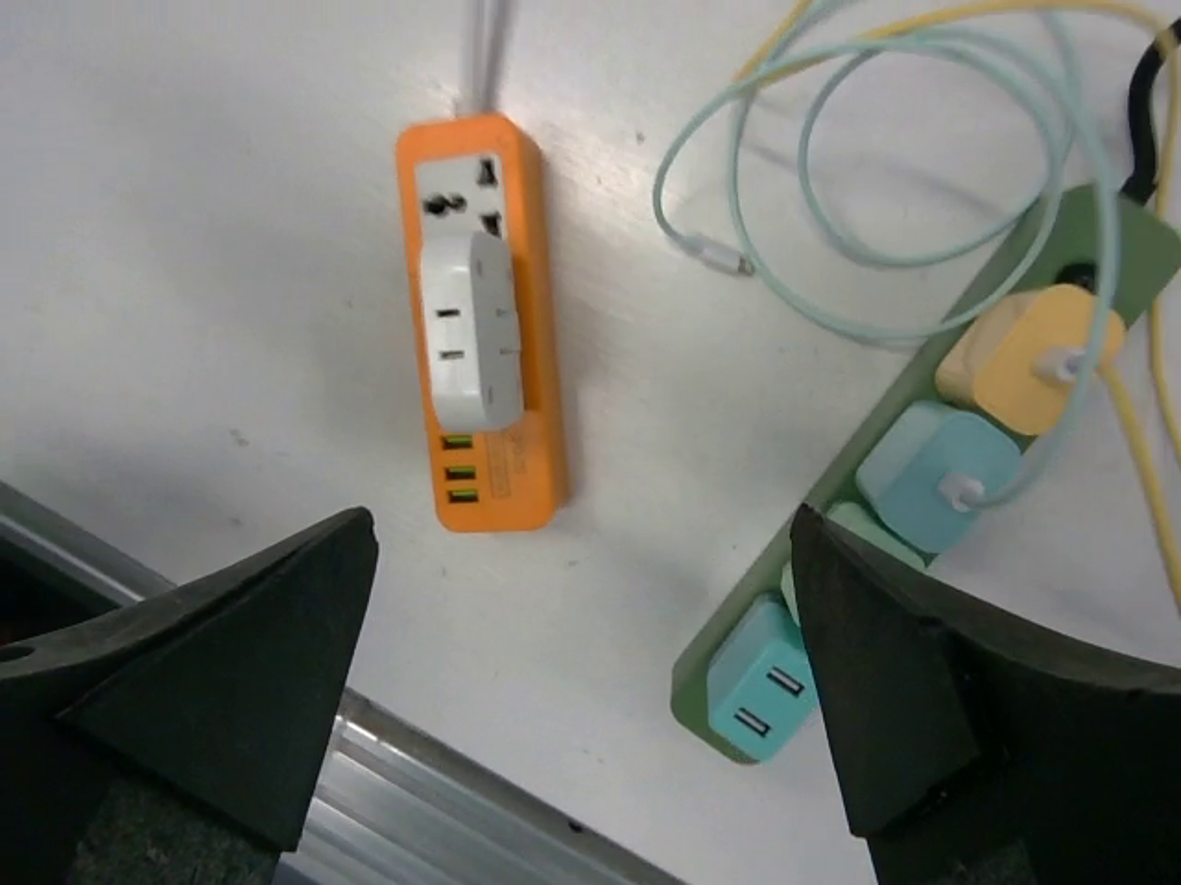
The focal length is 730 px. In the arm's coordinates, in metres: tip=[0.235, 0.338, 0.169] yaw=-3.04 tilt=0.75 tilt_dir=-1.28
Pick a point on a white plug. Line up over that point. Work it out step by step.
White plug: pixel (471, 332)
Where the gripper would land: (659, 432)
Offset right in the picture ≈ -0.048 m
Offset up in the picture ≈ 0.040 m
Picture right, in the arm's axes = (cos(yaw), sin(yaw)) = (cos(-3.04), sin(-3.04)) = (-0.995, -0.101)
Picture up, in the arm's axes = (-sin(yaw), cos(yaw)) = (0.101, -0.995)
Move = offset right * picture right + offset up * picture up = -0.048 * (-0.995, -0.101) + 0.040 * (0.101, -0.995) = (0.052, -0.035) m
Goal = tip + move = (0.235, 0.338) + (0.052, -0.035) = (0.287, 0.303) m
Length of the move = sqrt(0.052^2 + (-0.035)^2) = 0.063 m
Lined up before moving (within 0.02 m)? 0.063 >= 0.02, so no
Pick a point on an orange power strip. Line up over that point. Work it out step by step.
Orange power strip: pixel (488, 483)
Where the gripper would land: (659, 432)
Offset right in the picture ≈ -0.064 m
Offset up in the picture ≈ -0.019 m
Picture right, in the arm's axes = (cos(yaw), sin(yaw)) = (cos(-3.04), sin(-3.04)) = (-0.995, -0.101)
Picture up, in the arm's axes = (-sin(yaw), cos(yaw)) = (0.101, -0.995)
Move = offset right * picture right + offset up * picture up = -0.064 * (-0.995, -0.101) + (-0.019) * (0.101, -0.995) = (0.062, 0.025) m
Goal = tip + move = (0.235, 0.338) + (0.062, 0.025) = (0.297, 0.363) m
Length of the move = sqrt(0.062^2 + 0.025^2) = 0.067 m
Lined up before moving (within 0.02 m)? 0.067 >= 0.02, so no
